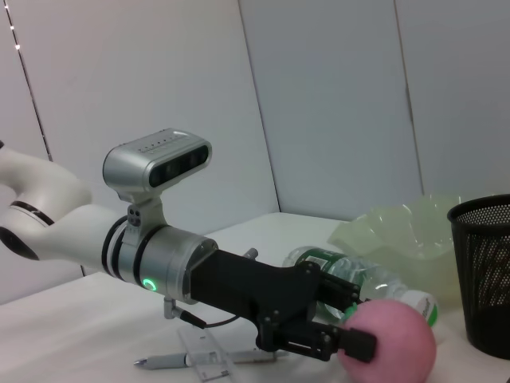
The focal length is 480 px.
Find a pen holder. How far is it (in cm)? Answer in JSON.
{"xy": [486, 290], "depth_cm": 35.2}
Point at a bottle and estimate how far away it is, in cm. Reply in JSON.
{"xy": [378, 282], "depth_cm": 41.5}
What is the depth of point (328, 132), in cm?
80.5
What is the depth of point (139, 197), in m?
0.362
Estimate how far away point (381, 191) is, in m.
0.736
